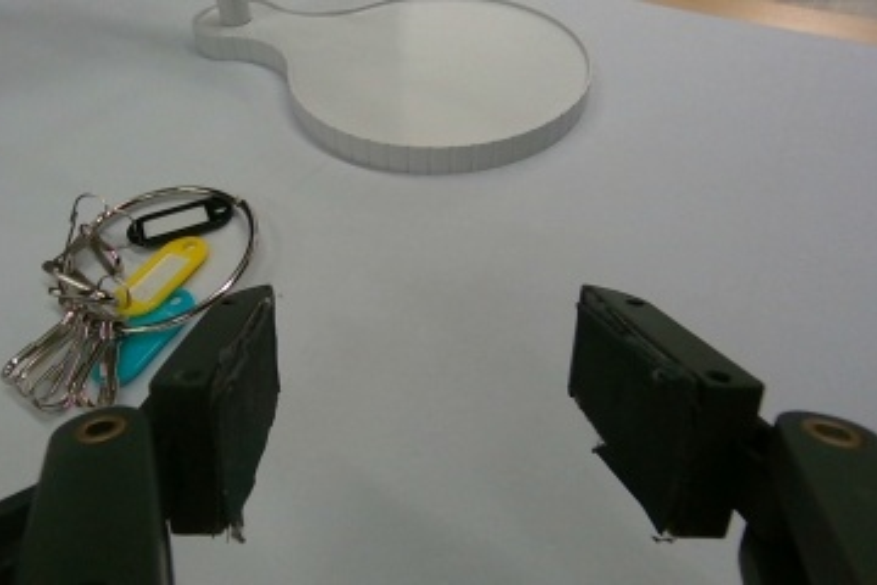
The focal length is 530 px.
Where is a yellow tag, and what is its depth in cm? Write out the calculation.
Location: (174, 262)
Opposite edges: (121, 312), (200, 239)
Apparent size = sqrt((200 - 121)^2 + (312 - 239)^2) = 108 px
Actual size ≈ 4.6 cm
Distance from the camera = focal length * actual size / apparent size = 530 * 4.6 / 108 = 22.6 cm
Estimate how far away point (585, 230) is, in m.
0.230
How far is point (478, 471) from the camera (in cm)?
16.8
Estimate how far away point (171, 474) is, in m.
0.069
